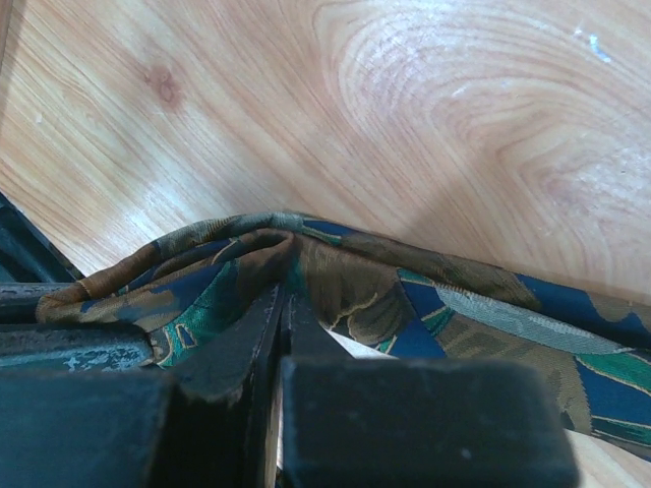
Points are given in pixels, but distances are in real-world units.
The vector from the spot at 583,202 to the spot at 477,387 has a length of 9.6 cm.
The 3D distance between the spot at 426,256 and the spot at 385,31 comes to 6.3 cm.
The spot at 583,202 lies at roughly 11.1 cm from the camera.
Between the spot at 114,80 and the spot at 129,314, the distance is 9.4 cm.
